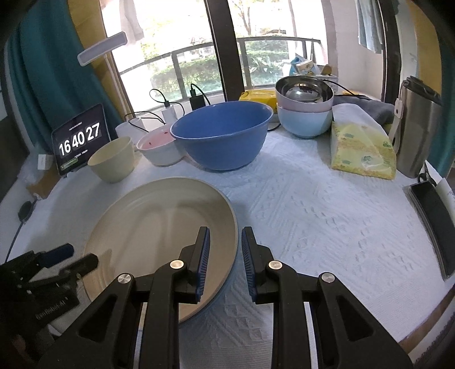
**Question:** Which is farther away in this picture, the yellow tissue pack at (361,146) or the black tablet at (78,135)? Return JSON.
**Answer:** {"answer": "black tablet"}

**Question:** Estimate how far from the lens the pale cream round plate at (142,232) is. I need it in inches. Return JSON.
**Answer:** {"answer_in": 8.1}

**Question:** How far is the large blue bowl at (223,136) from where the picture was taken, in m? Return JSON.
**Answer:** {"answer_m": 0.203}

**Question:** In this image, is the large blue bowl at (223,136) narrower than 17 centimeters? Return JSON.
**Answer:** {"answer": true}

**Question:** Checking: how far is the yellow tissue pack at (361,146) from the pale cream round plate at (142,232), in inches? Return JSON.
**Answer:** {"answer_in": 13.2}

